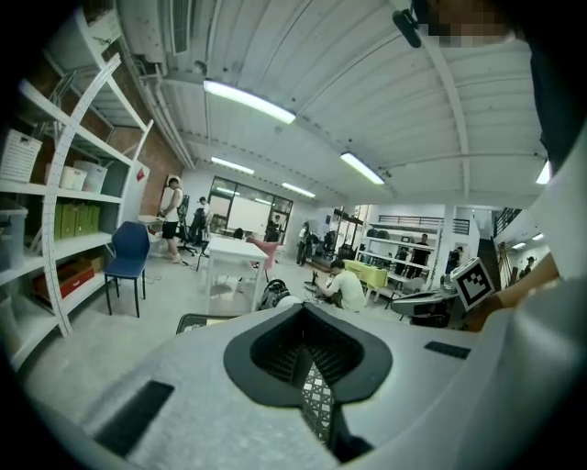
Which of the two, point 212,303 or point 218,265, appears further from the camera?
point 212,303

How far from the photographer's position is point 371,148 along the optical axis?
82.25 inches

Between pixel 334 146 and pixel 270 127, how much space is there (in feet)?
4.05

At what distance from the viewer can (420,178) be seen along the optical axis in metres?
2.34

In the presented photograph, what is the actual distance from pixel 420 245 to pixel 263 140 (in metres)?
4.07

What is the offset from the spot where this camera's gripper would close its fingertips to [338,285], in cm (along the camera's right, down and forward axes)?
(60.0, 70.1, 189.9)

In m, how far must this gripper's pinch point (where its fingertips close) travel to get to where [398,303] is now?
0.23

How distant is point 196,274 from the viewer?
2.04 meters

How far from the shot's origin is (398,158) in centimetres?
206.1

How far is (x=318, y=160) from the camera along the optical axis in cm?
297.1

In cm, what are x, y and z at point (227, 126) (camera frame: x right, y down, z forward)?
(-146.2, -222.7, 219.0)

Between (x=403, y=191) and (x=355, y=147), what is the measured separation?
211.3 cm

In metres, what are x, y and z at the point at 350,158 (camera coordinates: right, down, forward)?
(0.862, -1.293, 2.059)

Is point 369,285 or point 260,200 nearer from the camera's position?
point 369,285

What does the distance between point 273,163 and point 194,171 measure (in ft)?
9.44

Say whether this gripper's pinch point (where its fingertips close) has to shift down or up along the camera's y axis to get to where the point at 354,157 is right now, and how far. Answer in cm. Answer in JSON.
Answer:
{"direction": "up", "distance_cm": 134.3}

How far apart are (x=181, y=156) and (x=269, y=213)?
3.44m

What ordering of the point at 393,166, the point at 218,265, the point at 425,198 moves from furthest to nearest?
the point at 425,198 > the point at 393,166 > the point at 218,265

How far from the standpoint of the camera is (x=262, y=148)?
291.5cm

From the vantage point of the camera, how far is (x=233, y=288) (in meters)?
2.06

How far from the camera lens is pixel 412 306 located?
0.637ft

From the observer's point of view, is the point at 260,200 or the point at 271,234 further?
the point at 260,200

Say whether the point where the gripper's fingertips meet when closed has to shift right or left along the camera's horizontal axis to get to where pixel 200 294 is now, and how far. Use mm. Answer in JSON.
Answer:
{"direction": "left", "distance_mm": 1349}

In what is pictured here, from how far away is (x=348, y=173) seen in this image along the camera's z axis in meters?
3.22

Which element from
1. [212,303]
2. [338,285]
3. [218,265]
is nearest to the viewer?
[218,265]

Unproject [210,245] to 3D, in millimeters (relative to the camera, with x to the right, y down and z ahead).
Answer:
(-881, 98, 1240)

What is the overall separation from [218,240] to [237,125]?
2.31 m
